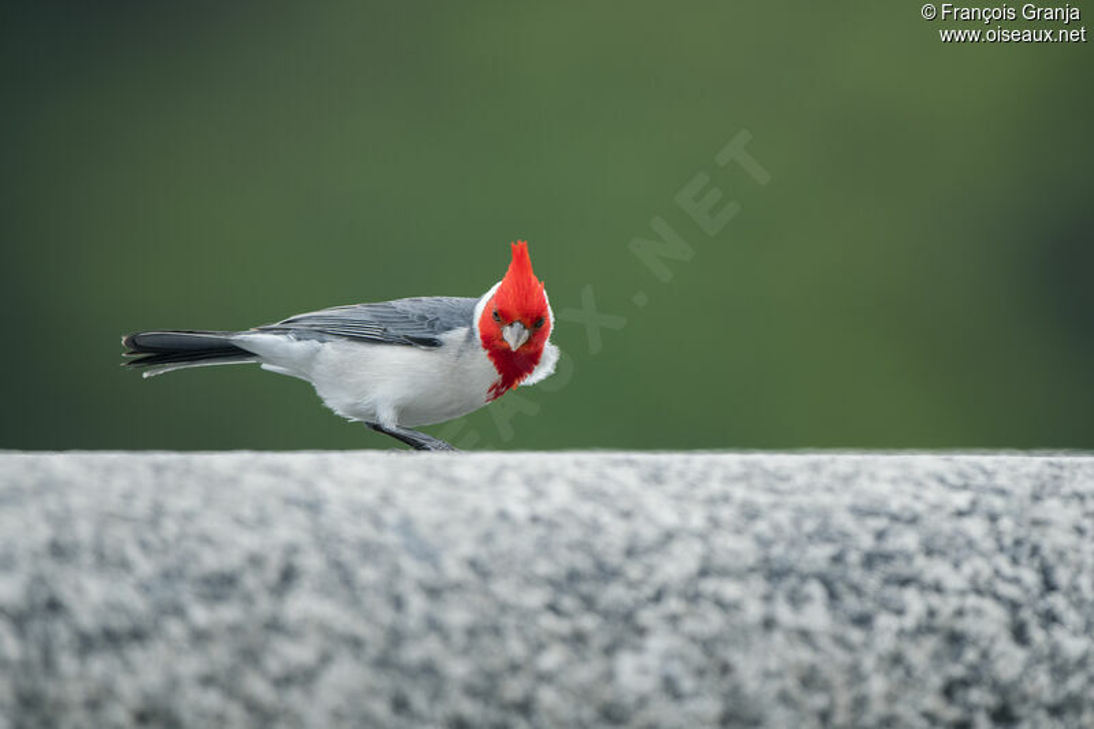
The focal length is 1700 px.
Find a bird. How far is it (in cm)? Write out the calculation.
Position in the image: (389, 352)
Edge pixels: (126, 364), (557, 348)
Size in the image = sqrt((557 - 126)**2 + (364 - 348)**2) = 431 px
Actual size ~ 17.0 cm
Distance from the camera = focal length * actual size / size in the image = 1700 * 17.0 / 431 = 67.1 cm
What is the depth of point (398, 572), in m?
0.390
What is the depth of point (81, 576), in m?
0.379
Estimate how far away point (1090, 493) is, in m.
0.417
